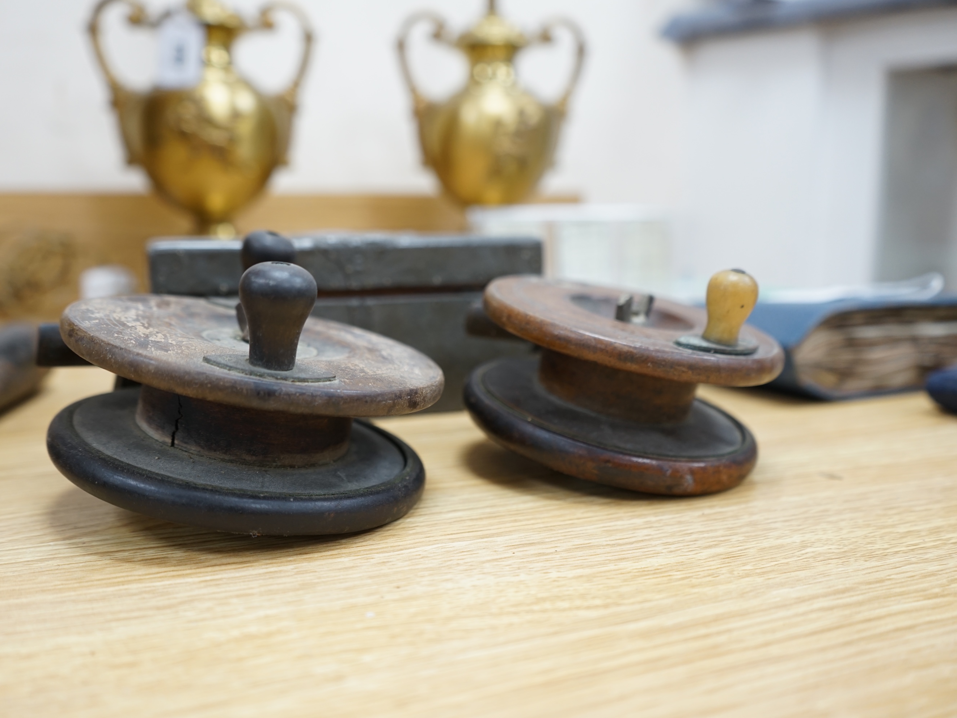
Operator: Compare the depth of the reel face plate at (227,373) and the urn handle at (305,44). Which is farther?
Robot: The urn handle
Operator: What's the grasp width for the dark wooden fishing reel at (244,412)? Answer in cm. Round it. Write numbers in words.
Robot: Eleven centimetres
Operator: Is the grey metal box or the reel face plate at (227,373) the larger object?
Robot: The grey metal box
Operator: Between the grey metal box and the pale bone-coloured knob at (729,306), which is at greater depth?
Robot: The grey metal box
Operator: Is the pale bone-coloured knob at (729,306) small enough across to fit a 3 centimetres opening?
Robot: Yes
